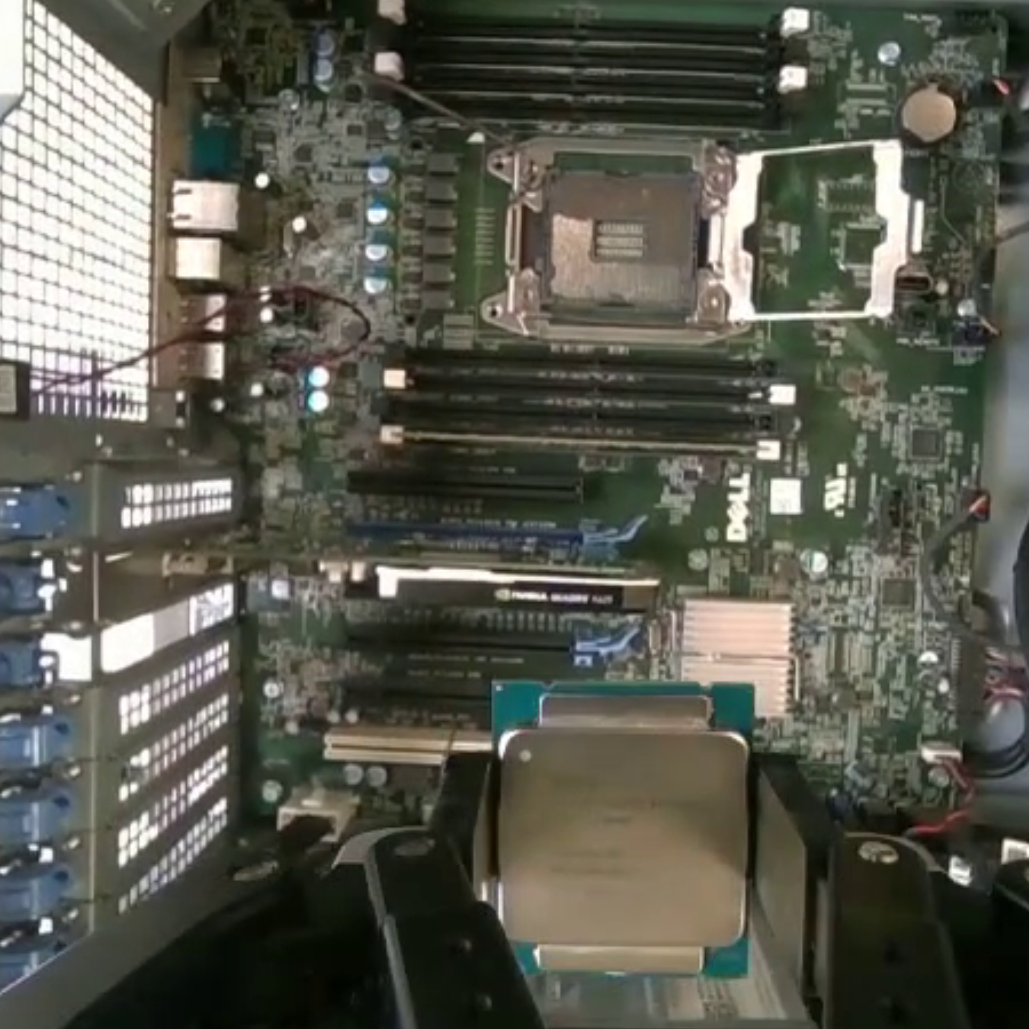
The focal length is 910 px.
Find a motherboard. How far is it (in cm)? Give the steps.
Position in the image: (604, 396)
Edges: (218, 402), (982, 422)
Size in pixels = √((982 − 218)² + (422 − 402)²) = 764 px
Physical size ≈ 29.6 cm
Distance from the camera = focal length × physical size ÷ size in pixels = 910 × 29.6 ÷ 764 = 35.3 cm
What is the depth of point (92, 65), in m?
0.27
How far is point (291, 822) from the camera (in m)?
0.34
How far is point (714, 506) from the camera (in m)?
0.35
